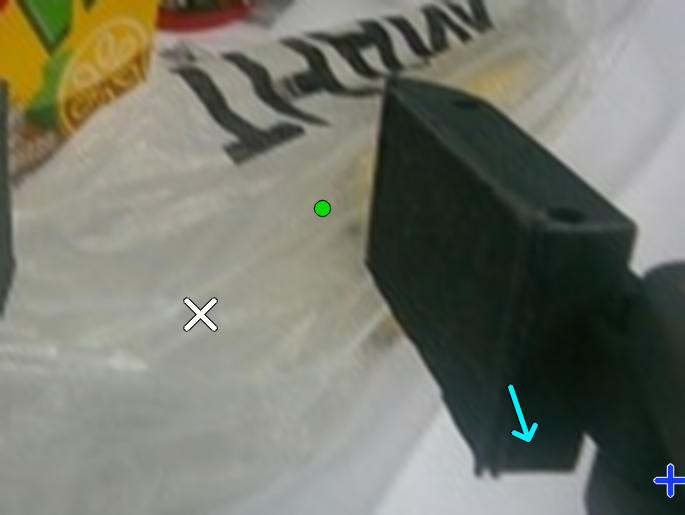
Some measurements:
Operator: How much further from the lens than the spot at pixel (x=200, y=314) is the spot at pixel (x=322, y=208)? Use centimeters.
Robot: 2.1 centimeters
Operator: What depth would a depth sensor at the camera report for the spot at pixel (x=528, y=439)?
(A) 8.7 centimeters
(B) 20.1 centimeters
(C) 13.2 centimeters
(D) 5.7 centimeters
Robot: (A) 8.7 centimeters
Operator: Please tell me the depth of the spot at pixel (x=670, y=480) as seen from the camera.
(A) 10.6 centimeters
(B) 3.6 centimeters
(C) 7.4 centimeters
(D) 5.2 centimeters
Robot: (C) 7.4 centimeters
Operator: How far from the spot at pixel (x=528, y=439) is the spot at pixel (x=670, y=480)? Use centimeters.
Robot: 1.5 centimeters
